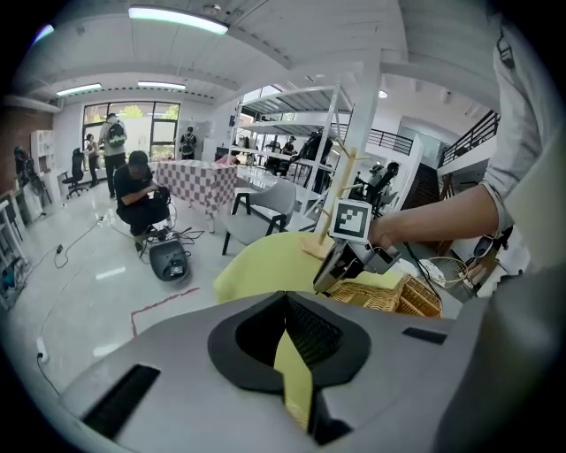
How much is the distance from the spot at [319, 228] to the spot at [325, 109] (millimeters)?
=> 1792
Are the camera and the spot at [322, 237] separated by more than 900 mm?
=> No
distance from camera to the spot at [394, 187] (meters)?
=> 4.039
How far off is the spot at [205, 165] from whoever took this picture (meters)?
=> 1.304
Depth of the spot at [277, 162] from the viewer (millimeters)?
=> 3485
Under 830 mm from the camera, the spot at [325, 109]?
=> No
